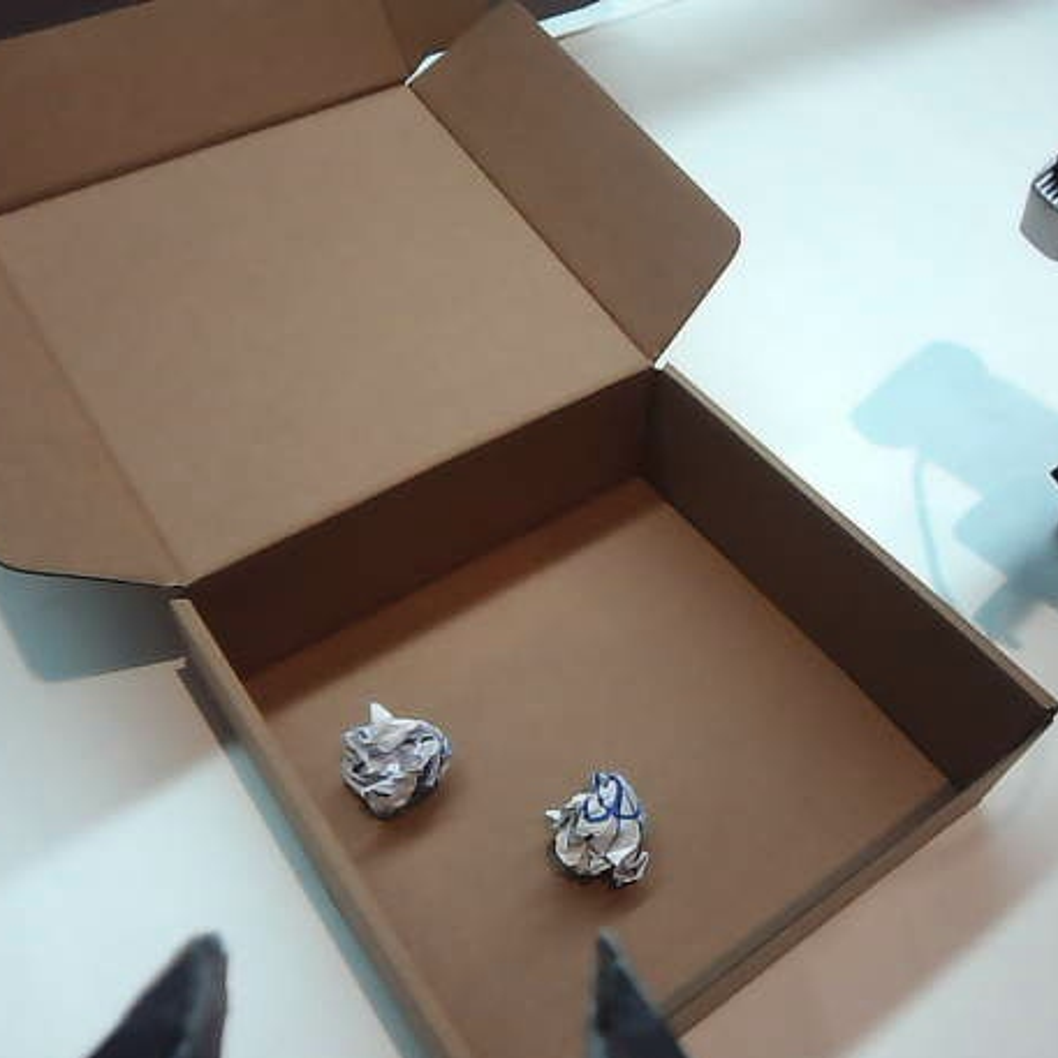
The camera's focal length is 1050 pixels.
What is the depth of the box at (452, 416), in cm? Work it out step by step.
Actual size ≈ 24.7 cm
Endpoints: (183, 628), (717, 209)
Size in the image = √((717 - 183)² + (628 - 209)²) = 679 px
Depth = focal length · actual size / size in the image = 1050 · 24.7 / 679 = 38.2 cm
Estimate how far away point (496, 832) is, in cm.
34.8
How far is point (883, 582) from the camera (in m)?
0.350
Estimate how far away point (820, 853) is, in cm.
34.8
